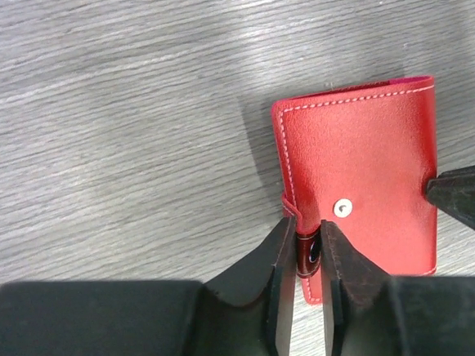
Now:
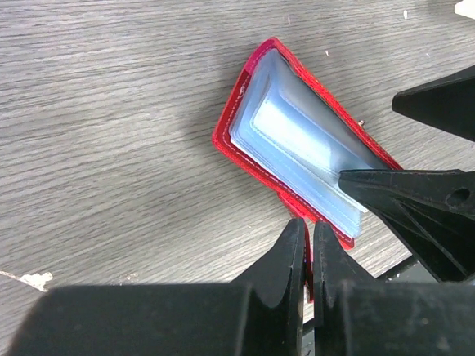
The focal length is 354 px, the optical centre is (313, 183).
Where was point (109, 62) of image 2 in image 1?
[122, 166]
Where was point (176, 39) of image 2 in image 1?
[192, 131]
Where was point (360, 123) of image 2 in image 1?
hidden
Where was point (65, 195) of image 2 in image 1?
hidden
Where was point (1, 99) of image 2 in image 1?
[24, 215]
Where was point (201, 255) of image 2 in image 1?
hidden
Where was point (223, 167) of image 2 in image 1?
hidden
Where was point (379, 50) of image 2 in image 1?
[459, 101]
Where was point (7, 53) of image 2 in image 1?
[26, 172]
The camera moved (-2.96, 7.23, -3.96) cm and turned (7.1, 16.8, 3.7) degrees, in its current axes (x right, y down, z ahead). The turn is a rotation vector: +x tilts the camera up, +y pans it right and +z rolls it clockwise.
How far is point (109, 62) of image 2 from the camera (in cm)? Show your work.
Match in image 1: (122, 166)
Lens distortion: small
With the camera's turn undone = (122, 166) rotated by (-7.1, -16.8, -3.7) degrees = (-44, 231)
Parallax in y = 231 - 62 = 169 px
Pixels from centre = 231 - 183 = 48 px
Depth = (focal length * move down - pixels from centre * move ahead) / parallax = (354 * 7.23 - 48 * (-3.96)) / 169 = (2559.42 - (-190.08)) / 169 = 2749.5 / 169 = 16.3 cm
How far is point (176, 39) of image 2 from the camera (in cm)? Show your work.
Match in image 1: (192, 131)
Lens distortion: small
With the camera's turn undone = (192, 131) rotated by (-7.1, -16.8, -3.7) degrees = (59, 183)
Parallax in y = 183 - 39 = 144 px
Pixels from centre = 183 - 183 = 0 px
Depth = (focal length * move down - pixels from centre * move ahead) / parallax = (354 * 7.23 - 0 * (-3.96)) / 144 = (2559.42 - 0) / 144 = 2559.42 / 144 = 17.8 cm
